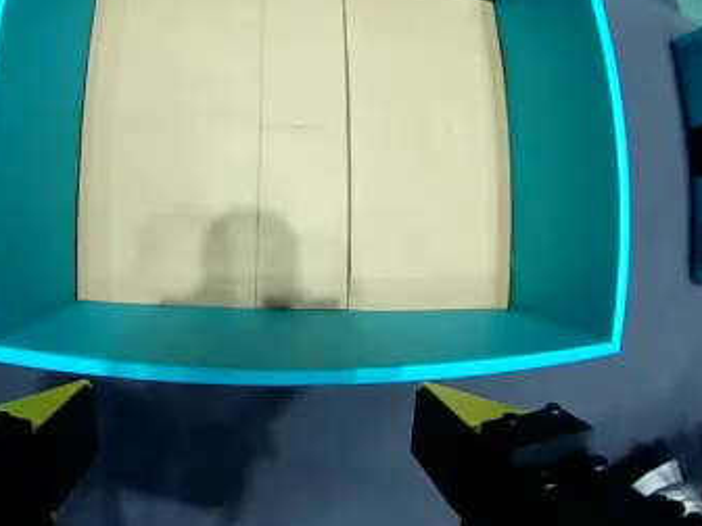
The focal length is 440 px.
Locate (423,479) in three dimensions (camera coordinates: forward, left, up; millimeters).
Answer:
(378, -74, -202)

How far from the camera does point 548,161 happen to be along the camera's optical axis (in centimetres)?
30.7

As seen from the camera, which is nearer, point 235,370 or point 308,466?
point 235,370

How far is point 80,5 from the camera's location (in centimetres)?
24.7

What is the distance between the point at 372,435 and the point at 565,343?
0.187 metres

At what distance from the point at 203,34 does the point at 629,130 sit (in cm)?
43.4

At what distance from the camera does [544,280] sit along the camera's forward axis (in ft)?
1.045

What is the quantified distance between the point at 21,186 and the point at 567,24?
37.6 centimetres

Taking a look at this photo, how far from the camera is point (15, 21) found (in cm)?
16.7

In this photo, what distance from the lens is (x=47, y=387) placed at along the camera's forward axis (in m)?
0.301

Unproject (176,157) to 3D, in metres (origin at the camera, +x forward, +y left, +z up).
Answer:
(0.303, 0.128, 0.078)

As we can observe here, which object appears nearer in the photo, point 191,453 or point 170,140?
point 170,140

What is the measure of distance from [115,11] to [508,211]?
369 millimetres

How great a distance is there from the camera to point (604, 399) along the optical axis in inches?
16.45

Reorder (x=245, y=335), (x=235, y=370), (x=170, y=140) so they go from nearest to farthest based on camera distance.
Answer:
(x=235, y=370), (x=245, y=335), (x=170, y=140)

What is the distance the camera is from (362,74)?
326 millimetres

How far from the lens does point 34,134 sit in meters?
0.212
